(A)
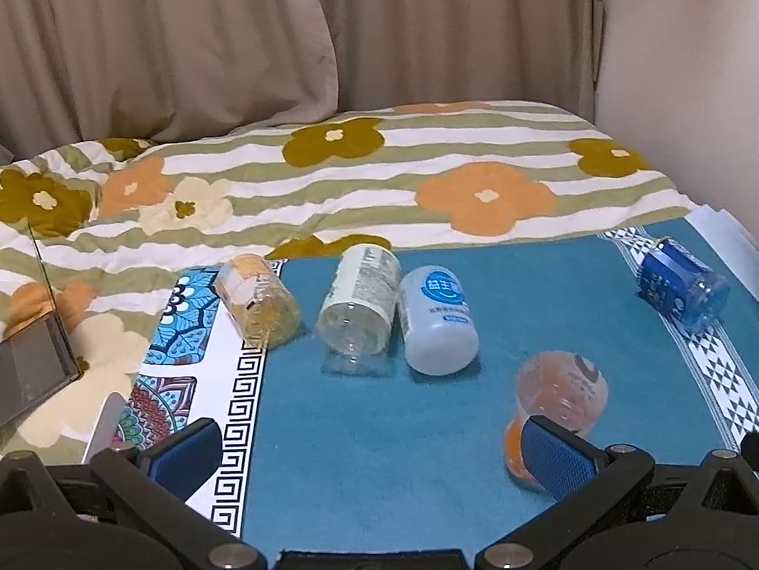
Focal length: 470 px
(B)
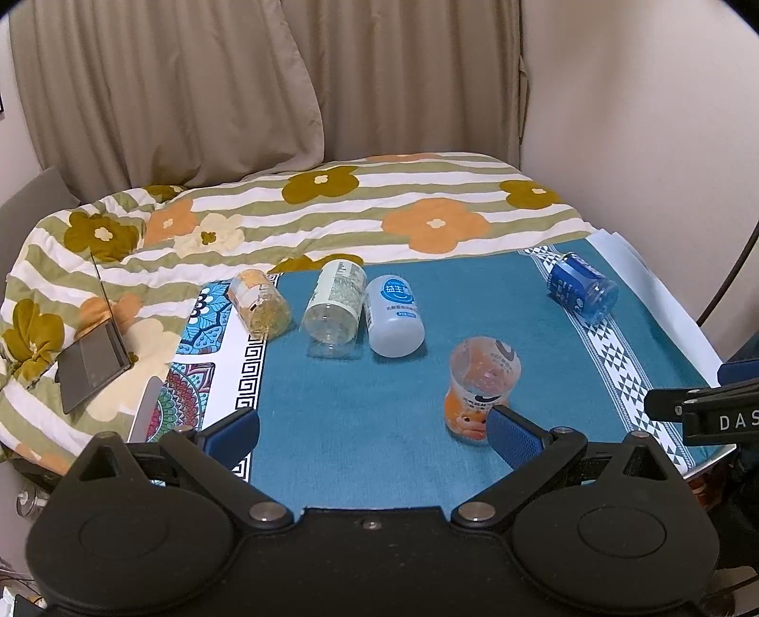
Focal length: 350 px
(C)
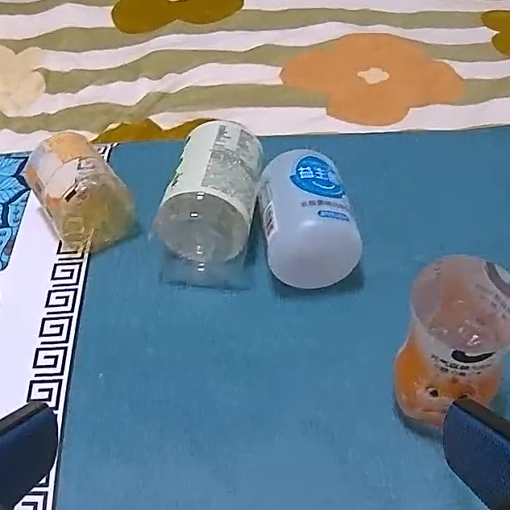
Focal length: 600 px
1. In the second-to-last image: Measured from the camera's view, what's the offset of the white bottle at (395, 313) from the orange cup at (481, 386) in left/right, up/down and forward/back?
6.0 cm to the left, 6.0 cm up, 9.7 cm forward
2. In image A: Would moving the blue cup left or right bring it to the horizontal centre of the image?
left
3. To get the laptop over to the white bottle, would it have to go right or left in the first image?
right
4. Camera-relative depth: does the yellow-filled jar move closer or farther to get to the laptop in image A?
farther
